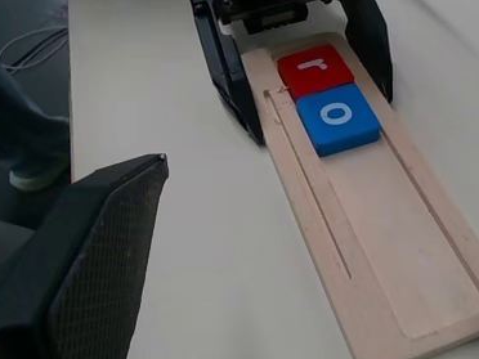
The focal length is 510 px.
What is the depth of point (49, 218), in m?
0.071
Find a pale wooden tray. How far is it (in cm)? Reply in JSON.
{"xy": [413, 286], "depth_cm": 19.0}
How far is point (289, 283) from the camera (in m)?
0.196
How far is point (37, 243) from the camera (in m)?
0.066
